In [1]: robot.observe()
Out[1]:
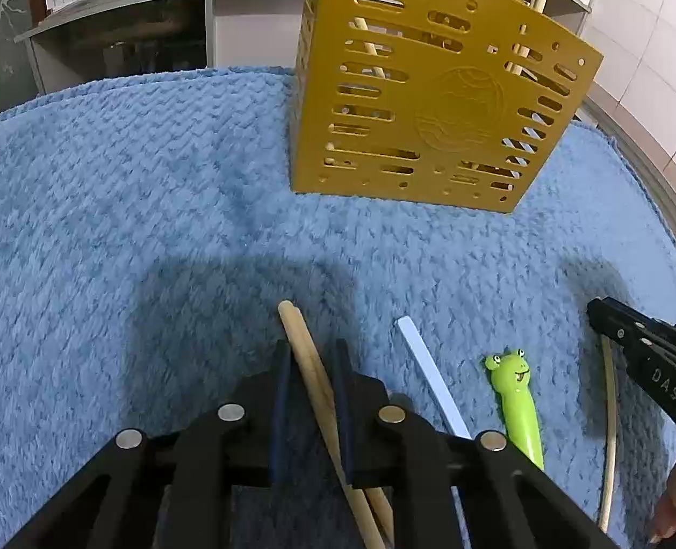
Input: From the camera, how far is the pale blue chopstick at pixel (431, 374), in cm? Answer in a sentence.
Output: The pale blue chopstick at pixel (431, 374) sits about 12.9 centimetres away.
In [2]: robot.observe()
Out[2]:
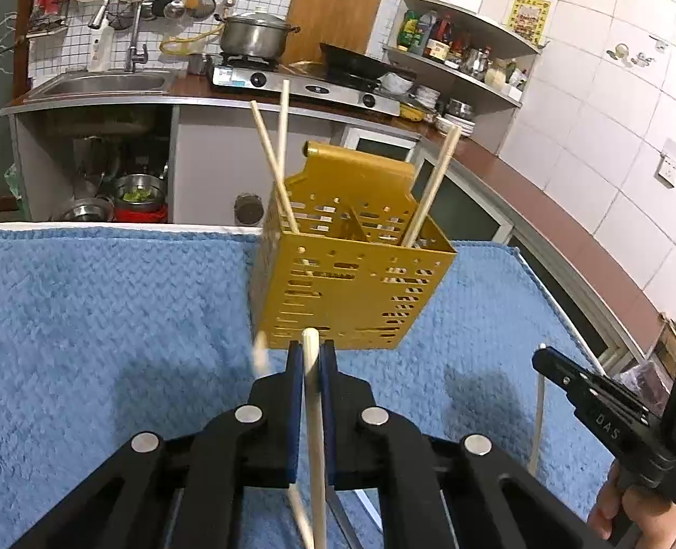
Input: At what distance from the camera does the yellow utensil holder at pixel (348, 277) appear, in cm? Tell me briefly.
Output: Somewhere near 25.6 centimetres.
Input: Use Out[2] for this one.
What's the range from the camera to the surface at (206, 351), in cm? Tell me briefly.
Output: Roughly 26.9 centimetres.
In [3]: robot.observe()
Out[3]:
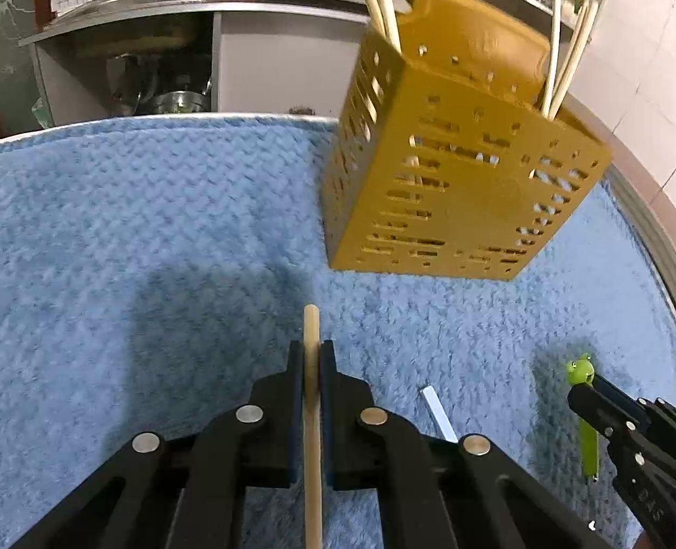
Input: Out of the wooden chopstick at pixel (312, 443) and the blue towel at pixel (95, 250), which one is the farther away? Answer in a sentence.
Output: The blue towel is the more distant one.
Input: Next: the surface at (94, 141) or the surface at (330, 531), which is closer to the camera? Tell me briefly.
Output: Looks like the surface at (330, 531).
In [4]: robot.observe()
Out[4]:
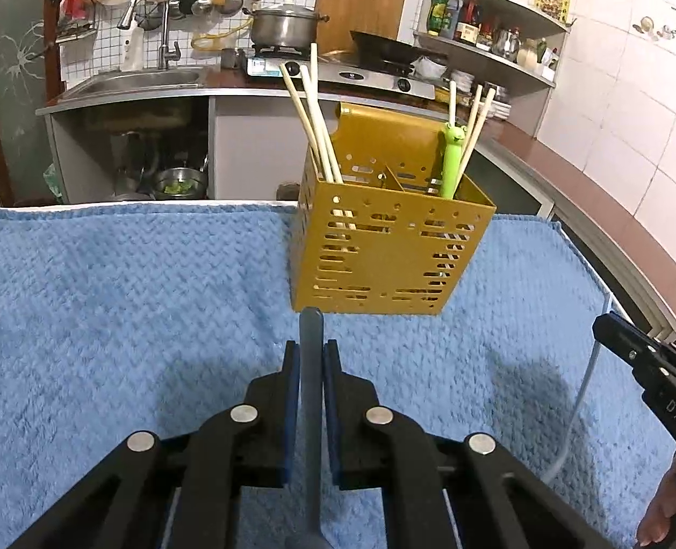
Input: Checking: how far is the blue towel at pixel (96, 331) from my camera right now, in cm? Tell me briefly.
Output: Around 22.2 centimetres.
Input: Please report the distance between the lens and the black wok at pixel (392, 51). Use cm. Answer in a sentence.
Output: The camera is 104.1 centimetres from the black wok at pixel (392, 51).
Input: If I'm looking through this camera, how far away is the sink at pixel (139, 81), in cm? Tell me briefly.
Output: Looks like 88.6 centimetres.
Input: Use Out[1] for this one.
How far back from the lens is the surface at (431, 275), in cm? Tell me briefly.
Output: 16.1 centimetres or so.
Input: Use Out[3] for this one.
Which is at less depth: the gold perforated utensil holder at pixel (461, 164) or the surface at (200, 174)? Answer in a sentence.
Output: The closer one is the gold perforated utensil holder at pixel (461, 164).
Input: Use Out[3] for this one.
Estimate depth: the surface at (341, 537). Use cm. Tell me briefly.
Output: Approximately 11.6 centimetres.
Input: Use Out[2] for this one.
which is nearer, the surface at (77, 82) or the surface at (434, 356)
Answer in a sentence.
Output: I'd say the surface at (434, 356).
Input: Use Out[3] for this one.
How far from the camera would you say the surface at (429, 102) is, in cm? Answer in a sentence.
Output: It's 11.5 centimetres away.
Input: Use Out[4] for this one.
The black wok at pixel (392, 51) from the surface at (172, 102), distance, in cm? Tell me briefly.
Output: Close to 81.7 centimetres.
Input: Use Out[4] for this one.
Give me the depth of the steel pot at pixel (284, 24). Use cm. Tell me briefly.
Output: 90.2 centimetres from the camera.
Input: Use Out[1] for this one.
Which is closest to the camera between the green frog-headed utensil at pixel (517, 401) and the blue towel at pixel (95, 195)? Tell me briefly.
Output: Closer: the green frog-headed utensil
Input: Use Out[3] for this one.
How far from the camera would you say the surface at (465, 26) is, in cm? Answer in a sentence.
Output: It's about 14.4 centimetres away.
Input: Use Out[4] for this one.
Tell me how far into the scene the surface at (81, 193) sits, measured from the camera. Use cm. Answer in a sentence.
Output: It's about 99.2 centimetres away.
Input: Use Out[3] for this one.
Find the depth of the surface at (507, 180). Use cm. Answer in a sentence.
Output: The surface at (507, 180) sits about 15.2 centimetres away.
